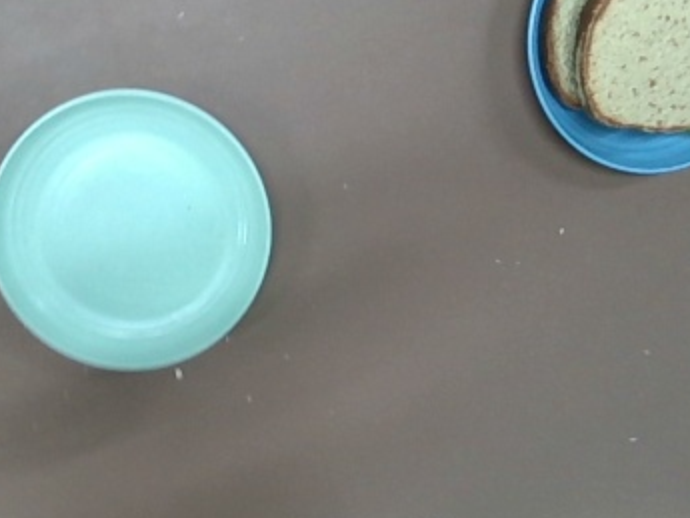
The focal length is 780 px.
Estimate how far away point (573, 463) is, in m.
0.634
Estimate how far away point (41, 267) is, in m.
0.557
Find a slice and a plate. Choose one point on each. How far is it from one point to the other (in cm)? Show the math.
Slice: pixel (687, 41), depth ~ 51.4 cm
Plate: pixel (127, 205), depth ~ 55.7 cm
Difference across the image ~ 39.5 cm
Depth difference = 55.7 - 51.4 = 4.3 cm
Distance = sqrt(difference across the image**2 + depth difference**2) = sqrt(39.5**2 + 4.3**2) = 39.7 cm
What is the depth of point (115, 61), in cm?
54.3
